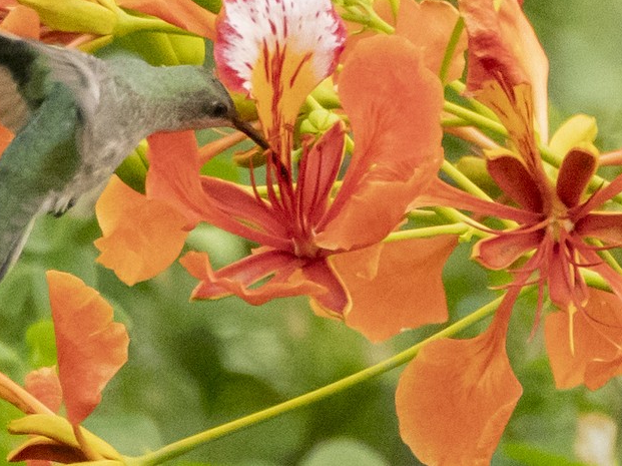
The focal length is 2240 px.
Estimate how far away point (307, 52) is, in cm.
29.8
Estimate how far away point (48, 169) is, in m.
0.339
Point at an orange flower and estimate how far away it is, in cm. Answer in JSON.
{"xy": [576, 233], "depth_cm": 30.2}
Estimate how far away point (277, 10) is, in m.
0.297
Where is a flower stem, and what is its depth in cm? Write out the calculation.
Position in the image: (307, 396)
Edges: (131, 465), (499, 303)
Apparent size = √((499 − 131)² + (465 − 303)²) = 402 px
Physical size ≈ 5.4 cm
Depth = focal length × physical size / apparent size = 2240 × 5.4 / 402 = 30.1 cm
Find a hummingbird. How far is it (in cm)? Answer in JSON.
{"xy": [42, 119], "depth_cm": 34.1}
